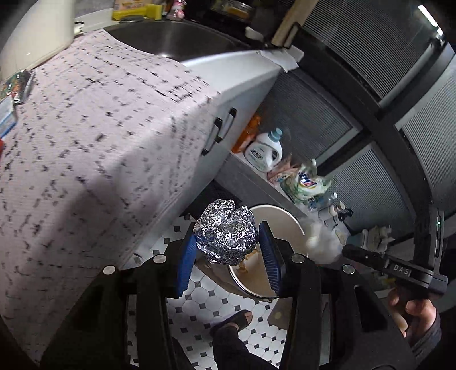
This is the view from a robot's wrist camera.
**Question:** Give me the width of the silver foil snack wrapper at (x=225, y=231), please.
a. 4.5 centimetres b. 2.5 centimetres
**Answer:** a. 4.5 centimetres

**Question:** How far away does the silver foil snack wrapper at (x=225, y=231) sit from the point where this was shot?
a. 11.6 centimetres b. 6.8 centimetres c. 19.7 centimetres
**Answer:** a. 11.6 centimetres

